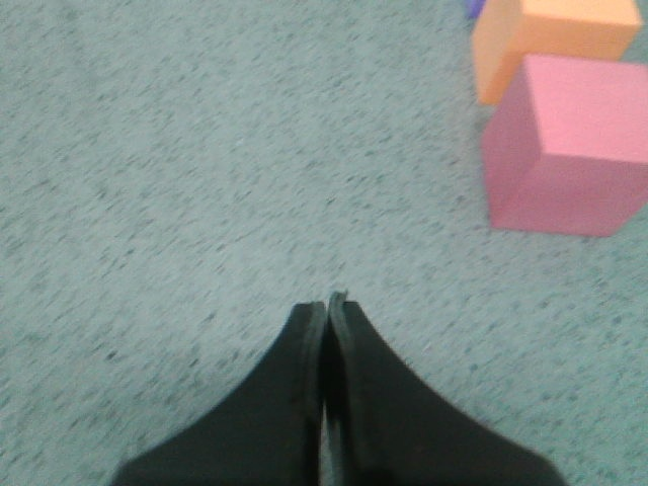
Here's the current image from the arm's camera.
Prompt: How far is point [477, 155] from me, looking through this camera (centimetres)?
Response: approx. 27.2 centimetres

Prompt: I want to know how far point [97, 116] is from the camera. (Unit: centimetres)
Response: approx. 26.8 centimetres

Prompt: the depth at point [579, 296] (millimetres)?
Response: approx. 231 millimetres

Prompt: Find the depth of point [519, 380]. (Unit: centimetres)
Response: approx. 20.9 centimetres

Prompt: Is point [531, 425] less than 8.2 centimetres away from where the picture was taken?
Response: no

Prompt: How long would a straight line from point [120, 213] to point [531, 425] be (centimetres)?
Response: approx. 20.2 centimetres

